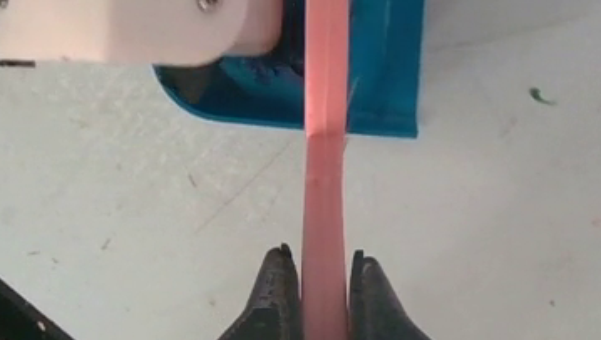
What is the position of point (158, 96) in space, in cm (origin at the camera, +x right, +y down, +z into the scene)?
(-6.3, -3.3, 33.0)

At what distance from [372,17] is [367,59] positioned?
0.057ft

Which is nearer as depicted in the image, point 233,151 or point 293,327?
point 293,327

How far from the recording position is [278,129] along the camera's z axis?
0.324 m

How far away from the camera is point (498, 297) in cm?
33.2

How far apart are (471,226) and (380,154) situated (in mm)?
53

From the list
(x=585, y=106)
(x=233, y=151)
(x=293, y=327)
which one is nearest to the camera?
(x=293, y=327)

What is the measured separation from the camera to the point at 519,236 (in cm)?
32.2

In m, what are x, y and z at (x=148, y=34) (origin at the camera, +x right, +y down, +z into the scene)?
(-0.032, -0.029, 0.156)

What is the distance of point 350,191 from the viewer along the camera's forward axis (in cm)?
32.9

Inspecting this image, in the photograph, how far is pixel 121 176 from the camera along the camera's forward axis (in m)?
0.346

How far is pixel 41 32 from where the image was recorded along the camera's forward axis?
0.165 metres

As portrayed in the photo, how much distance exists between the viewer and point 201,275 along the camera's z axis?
14.00 inches

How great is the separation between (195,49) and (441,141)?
0.574 ft

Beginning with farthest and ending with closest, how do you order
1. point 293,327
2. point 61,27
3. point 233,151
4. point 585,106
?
point 233,151 → point 585,106 → point 61,27 → point 293,327

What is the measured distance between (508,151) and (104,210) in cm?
19.1

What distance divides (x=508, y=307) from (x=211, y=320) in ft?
0.476

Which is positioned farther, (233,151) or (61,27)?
(233,151)

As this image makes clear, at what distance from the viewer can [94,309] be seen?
0.372 m

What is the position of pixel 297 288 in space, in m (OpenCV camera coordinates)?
(0.000, 0.020, 0.121)

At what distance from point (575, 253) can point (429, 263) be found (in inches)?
2.59

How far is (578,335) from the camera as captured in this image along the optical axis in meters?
0.331
